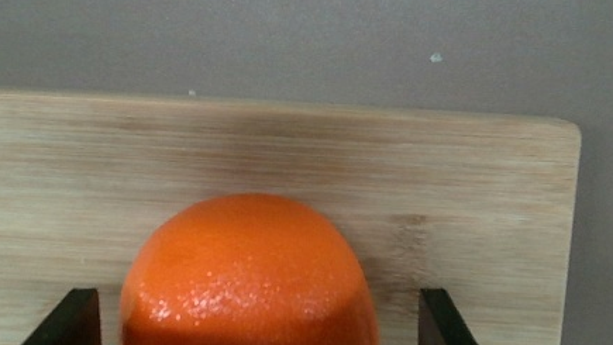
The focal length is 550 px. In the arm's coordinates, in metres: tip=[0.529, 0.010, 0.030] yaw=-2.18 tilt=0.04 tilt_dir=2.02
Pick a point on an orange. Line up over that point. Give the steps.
Orange: pixel (251, 324)
Where the gripper would land: (260, 301)
Error right in the picture ≈ 0.000 m
Error up in the picture ≈ 0.007 m, ignoring height (the point only appears below the landing spot because of the viewpoint)
Picture right, in the arm's axes = (cos(yaw), sin(yaw)) = (cos(-2.18), sin(-2.18)) = (-0.572, -0.820)
Picture up, in the arm's axes = (-sin(yaw), cos(yaw)) = (0.820, -0.572)
Move = error right * picture right + error up * picture up = 0.000 * (-0.572, -0.820) + 0.007 * (0.820, -0.572) = (0.006, -0.004) m
Goal = tip + move = (0.529, 0.010) + (0.006, -0.004) = (0.535, 0.006) m
Length of the move = sqrt(0.006^2 + (-0.004)^2) = 0.007 m
Already lined up (within 0.02 m)? 0.007 < 0.02, so yes
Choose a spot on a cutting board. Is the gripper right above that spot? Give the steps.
Cutting board: pixel (51, 187)
Where the gripper would land: (260, 301)
Error right in the picture ≈ -0.073 m
Error up in the picture ≈ 0.028 m
Picture right, in the arm's axes = (cos(yaw), sin(yaw)) = (cos(-2.18), sin(-2.18)) = (-0.572, -0.820)
Picture up, in the arm's axes = (-sin(yaw), cos(yaw)) = (0.820, -0.572)
Move = error right * picture right + error up * picture up = -0.073 * (-0.572, -0.820) + 0.028 * (0.820, -0.572) = (0.065, 0.044) m
Goal = tip + move = (0.529, 0.010) + (0.065, 0.044) = (0.594, 0.054) m
Length of the move = sqrt(0.065^2 + 0.044^2) = 0.078 m
Lined up (within 0.02 m)? 0.078 >= 0.02, so no
